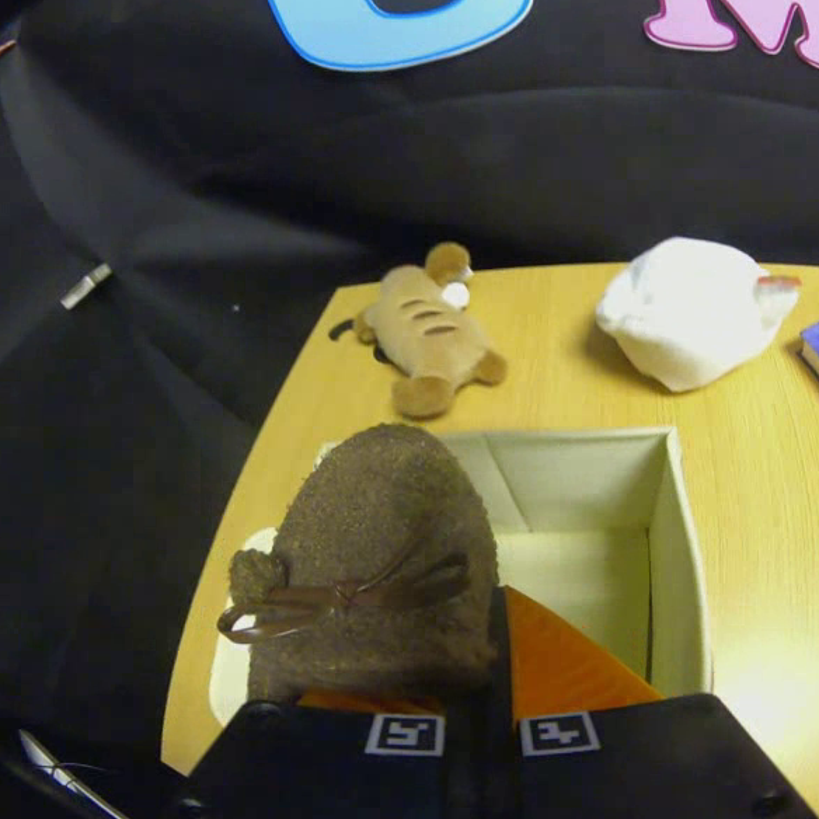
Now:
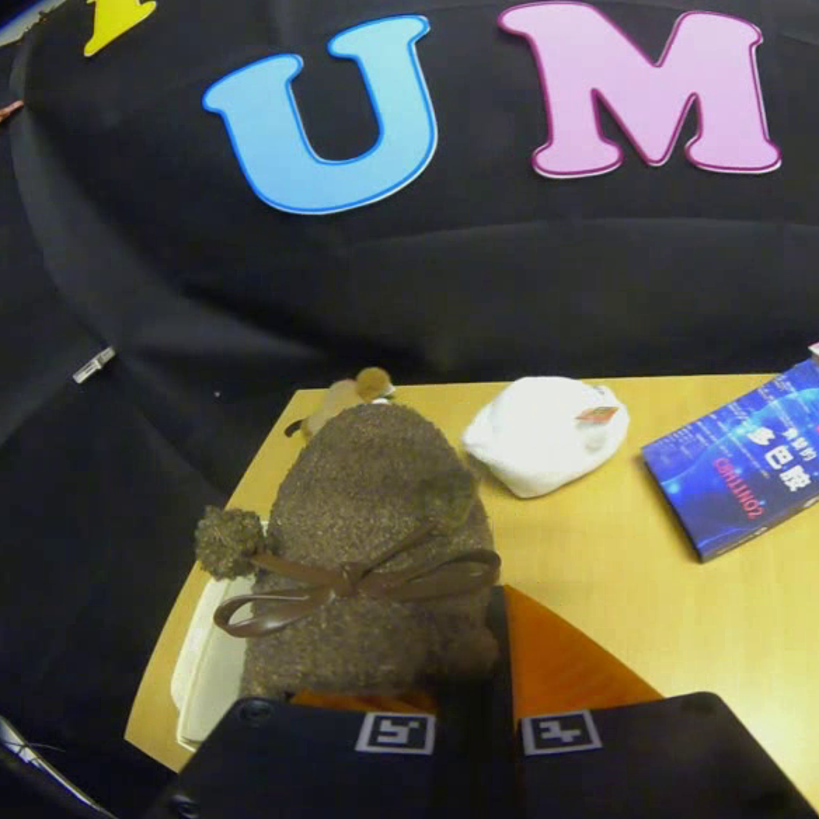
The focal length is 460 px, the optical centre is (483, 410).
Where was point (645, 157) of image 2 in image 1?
[759, 44]
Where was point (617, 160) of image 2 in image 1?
[732, 41]
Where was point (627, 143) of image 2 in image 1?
[741, 29]
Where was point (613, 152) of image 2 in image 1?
[728, 33]
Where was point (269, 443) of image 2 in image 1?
[308, 356]
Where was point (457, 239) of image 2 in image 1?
[556, 99]
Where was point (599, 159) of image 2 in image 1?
[715, 37]
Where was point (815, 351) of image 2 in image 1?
out of view
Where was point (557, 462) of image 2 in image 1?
[724, 342]
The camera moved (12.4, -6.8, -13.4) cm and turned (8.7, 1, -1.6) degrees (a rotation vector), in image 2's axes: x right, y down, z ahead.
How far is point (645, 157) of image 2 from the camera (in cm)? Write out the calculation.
Match in image 1: (759, 44)
Lens distortion: too large to triangulate
Estimated depth ≈ 48.2 cm
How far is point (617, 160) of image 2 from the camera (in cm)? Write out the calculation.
Match in image 1: (732, 41)
Lens distortion: too large to triangulate
Estimated depth ≈ 49.2 cm
